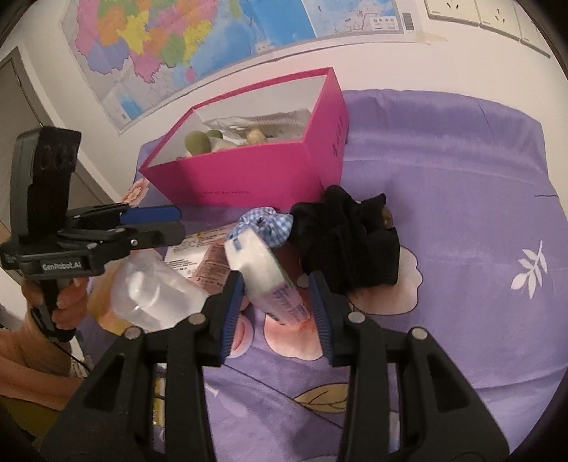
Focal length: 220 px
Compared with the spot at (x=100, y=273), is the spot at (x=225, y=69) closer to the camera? No.
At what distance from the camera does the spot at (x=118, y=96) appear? 479 mm.
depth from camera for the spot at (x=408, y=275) 153 mm.
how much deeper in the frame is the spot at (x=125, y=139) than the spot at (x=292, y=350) 513 mm.
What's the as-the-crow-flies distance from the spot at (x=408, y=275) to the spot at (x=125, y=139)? 943 mm.
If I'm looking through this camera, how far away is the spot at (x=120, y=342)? 56 mm.
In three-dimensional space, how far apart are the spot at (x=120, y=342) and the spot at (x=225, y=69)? 441 mm.
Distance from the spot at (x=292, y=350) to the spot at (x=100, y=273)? 149 mm.
